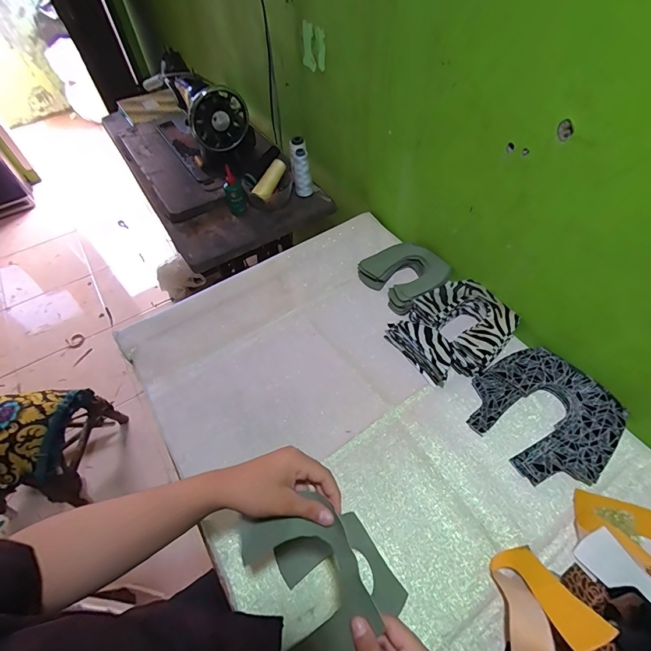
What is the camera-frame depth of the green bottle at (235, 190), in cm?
88.5
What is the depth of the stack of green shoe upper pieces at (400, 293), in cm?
74.8
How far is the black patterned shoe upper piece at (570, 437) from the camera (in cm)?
56.3
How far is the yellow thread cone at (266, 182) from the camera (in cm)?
90.0
